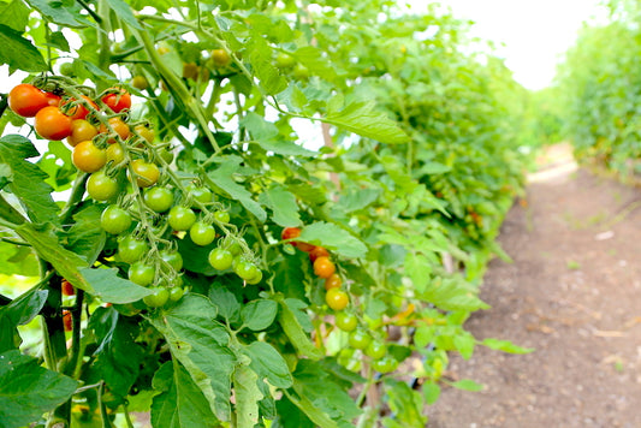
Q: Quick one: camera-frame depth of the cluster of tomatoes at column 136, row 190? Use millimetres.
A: Estimated at 438mm.
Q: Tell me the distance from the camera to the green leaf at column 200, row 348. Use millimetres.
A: That's 435mm.
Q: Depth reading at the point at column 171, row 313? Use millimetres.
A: Depth: 450mm.
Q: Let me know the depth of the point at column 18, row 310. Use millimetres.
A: 455mm, roughly.
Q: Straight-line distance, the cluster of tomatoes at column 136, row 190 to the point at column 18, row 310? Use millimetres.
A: Close to 127mm.
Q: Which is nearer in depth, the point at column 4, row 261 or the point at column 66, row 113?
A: That's the point at column 66, row 113.
